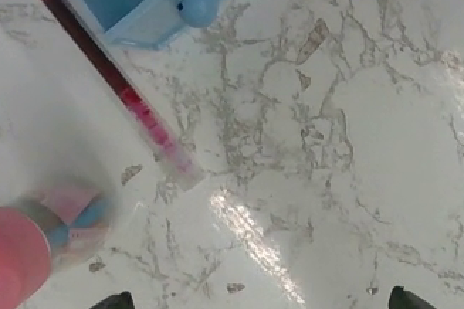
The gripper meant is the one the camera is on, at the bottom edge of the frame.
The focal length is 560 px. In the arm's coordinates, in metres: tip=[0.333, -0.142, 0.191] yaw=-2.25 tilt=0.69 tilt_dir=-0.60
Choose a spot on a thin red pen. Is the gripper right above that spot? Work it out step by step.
Thin red pen: at (163, 142)
Where the gripper would land: (283, 206)
Gap right in the picture: about -0.066 m
Gap up in the picture: about 0.038 m
Picture right, in the arm's axes = (cos(yaw), sin(yaw)) = (cos(-2.25), sin(-2.25)) = (-0.628, -0.778)
Picture up, in the arm's axes = (-sin(yaw), cos(yaw)) = (0.778, -0.628)
Move = gap right * picture right + gap up * picture up = -0.066 * (-0.628, -0.778) + 0.038 * (0.778, -0.628) = (0.071, 0.027) m
New position = tip + move = (0.333, -0.142) + (0.071, 0.027) = (0.404, -0.115) m
Length of the move = sqrt(0.071^2 + 0.027^2) = 0.076 m
Lined up (within 0.02 m)? 0.076 >= 0.02, so no
